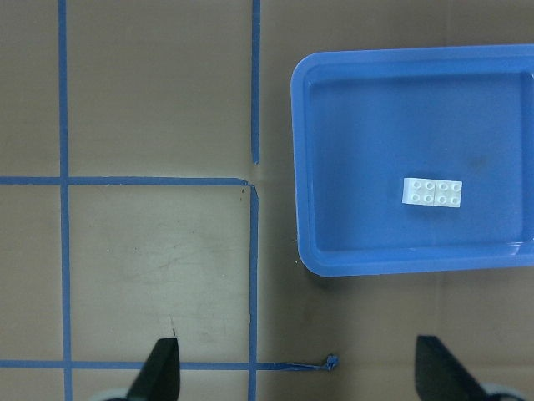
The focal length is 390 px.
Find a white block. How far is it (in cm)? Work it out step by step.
Pixel: (420, 190)
Endpoints: (404, 190), (433, 192)
Size in pixels = √((433 - 404)² + (192 - 190)²) = 29 px
True size ≈ 3.6 cm
Distance = focal length × true size / size in pixels = 390 × 3.6 / 29 = 48.4 cm
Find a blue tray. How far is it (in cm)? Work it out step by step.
Pixel: (382, 117)
Endpoints: (411, 49), (420, 271)
Size in pixels = √((420 - 411)² + (271 - 49)²) = 222 px
True size ≈ 26.4 cm
Distance = focal length × true size / size in pixels = 390 × 26.4 / 222 = 46.4 cm
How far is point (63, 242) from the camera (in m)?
0.495
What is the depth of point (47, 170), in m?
0.490
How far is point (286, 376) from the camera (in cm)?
50.7
